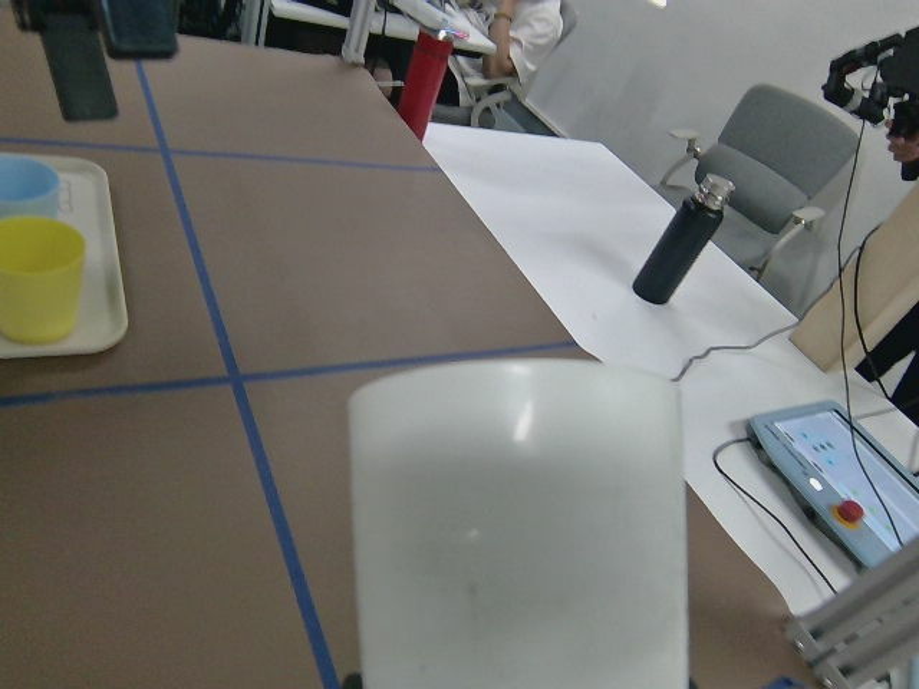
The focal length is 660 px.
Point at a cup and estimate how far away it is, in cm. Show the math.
Pixel: (43, 250)
Opposite edges: (42, 217), (42, 342)
Span in the image = 342 − 217 = 125 px
True span ≈ 10.0 cm
Distance from the camera = focal length × true span / span in the image = 660 × 10.0 / 125 = 52.8 cm
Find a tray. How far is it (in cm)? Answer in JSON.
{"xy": [84, 207], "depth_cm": 68.9}
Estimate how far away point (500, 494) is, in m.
0.111
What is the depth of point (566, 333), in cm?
80.0
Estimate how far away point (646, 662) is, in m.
0.114
